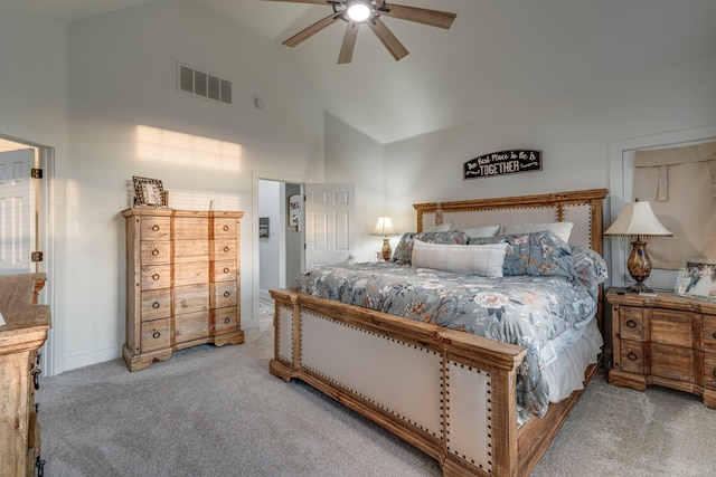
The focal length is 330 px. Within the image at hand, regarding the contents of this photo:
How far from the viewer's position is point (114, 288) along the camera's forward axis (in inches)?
127

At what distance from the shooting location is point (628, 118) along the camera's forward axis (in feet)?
9.72

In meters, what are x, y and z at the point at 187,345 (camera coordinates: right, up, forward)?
(-1.69, -1.06, 3.30)

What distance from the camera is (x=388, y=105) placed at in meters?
4.38

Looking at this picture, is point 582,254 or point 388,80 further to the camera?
point 388,80

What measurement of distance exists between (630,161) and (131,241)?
4.57 meters

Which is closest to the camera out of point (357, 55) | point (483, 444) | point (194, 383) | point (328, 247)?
point (483, 444)

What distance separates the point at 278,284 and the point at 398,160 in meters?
2.97

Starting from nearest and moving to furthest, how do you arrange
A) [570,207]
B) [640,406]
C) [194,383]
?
[640,406] → [194,383] → [570,207]

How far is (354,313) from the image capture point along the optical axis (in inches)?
83.2

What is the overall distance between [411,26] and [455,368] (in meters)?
3.23

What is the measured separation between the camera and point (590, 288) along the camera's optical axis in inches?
95.4

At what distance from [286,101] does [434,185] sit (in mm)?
2320

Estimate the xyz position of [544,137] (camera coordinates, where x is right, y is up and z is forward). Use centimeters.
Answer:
(195, 105, 349)

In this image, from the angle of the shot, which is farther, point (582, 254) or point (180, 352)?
point (180, 352)

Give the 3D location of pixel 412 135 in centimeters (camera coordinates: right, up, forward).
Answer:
(77, 147, 474)

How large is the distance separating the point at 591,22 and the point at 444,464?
3.35 metres

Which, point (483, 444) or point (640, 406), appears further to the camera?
point (640, 406)

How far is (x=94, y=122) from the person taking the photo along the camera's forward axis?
308 centimetres

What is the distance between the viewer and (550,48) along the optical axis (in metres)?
2.98

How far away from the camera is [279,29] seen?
13.6 feet

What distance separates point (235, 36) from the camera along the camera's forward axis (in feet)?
13.3

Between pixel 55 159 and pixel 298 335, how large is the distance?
8.42 feet
